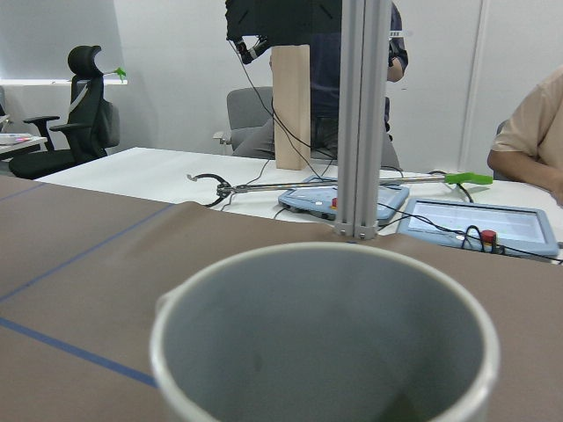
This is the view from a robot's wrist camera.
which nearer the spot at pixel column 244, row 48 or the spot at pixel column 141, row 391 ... The spot at pixel column 141, row 391.
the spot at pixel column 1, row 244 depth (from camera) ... 0.71 m.
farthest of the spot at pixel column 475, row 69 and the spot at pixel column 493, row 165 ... The spot at pixel column 475, row 69.
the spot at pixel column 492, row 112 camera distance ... 2.25 m.
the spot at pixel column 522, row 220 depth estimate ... 0.89 m.
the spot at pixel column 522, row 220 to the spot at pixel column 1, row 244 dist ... 1.03 m.
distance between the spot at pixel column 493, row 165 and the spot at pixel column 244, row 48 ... 0.93 m.
